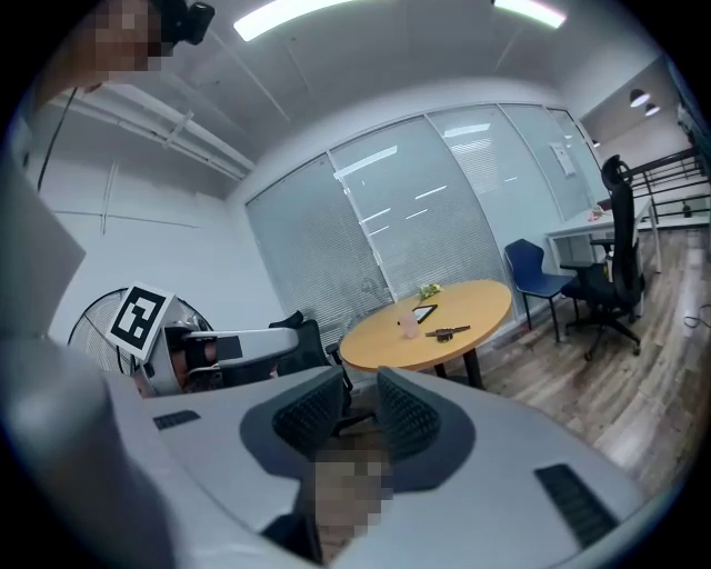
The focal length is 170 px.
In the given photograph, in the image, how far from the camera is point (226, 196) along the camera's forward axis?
1.627 meters

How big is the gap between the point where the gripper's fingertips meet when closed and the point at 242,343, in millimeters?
96

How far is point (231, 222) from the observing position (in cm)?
163.3

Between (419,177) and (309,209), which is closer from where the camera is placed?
(419,177)

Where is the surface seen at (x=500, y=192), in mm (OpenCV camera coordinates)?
(1344, -858, 1178)

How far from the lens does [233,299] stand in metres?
1.372

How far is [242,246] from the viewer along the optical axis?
1629 mm

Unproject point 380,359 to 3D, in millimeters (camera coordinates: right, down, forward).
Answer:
(88, 294, 615)

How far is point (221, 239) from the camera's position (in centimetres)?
146.0

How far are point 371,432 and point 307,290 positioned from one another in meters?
1.343

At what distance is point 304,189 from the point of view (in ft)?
4.910

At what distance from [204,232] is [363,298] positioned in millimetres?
1719

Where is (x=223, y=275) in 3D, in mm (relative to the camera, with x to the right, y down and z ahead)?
(-1286, -84, 1361)

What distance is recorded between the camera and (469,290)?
0.900m

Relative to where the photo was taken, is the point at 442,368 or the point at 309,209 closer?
the point at 442,368

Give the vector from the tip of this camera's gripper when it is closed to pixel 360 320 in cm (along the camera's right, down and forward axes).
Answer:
(3.3, 29.6, 145.5)

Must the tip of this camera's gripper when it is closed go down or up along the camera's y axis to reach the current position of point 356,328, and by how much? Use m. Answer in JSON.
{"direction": "down", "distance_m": 0.271}

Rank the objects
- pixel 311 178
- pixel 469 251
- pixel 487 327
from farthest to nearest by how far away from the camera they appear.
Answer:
1. pixel 311 178
2. pixel 469 251
3. pixel 487 327

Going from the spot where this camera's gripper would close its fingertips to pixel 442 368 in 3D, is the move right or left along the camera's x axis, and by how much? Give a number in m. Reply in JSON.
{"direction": "right", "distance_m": 0.676}

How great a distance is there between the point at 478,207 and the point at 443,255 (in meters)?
0.565

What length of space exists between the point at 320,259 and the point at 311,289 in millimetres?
306

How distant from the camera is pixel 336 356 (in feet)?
3.376

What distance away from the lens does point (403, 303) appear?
4.198ft

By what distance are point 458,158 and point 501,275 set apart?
1.166 m

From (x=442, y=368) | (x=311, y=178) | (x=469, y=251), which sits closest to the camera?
(x=442, y=368)

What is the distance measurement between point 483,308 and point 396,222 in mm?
1033

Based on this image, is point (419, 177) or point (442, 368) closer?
point (442, 368)
